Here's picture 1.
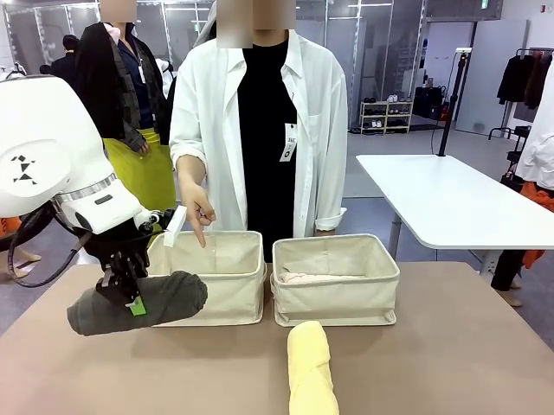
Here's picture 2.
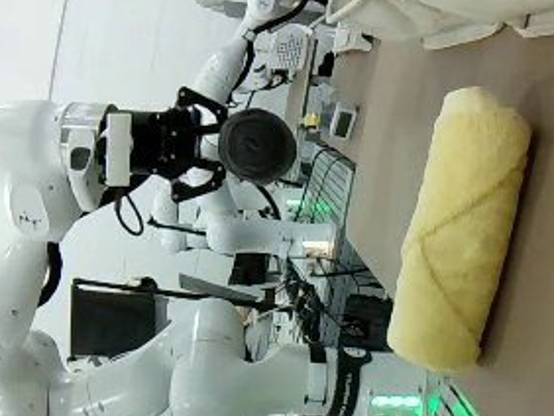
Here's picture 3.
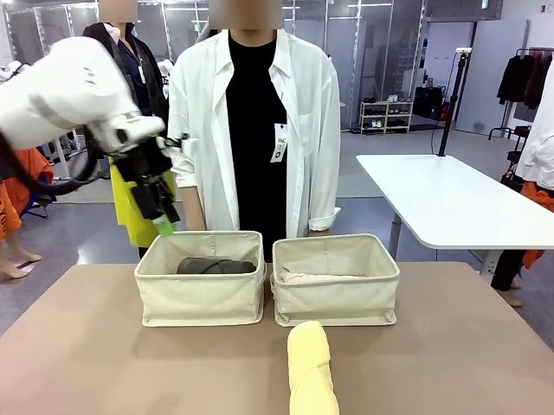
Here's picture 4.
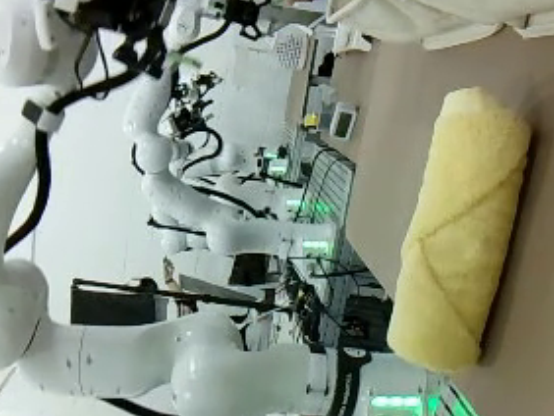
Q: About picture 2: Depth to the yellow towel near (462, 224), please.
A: About 0.545 m
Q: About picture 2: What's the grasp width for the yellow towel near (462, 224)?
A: About 0.083 m
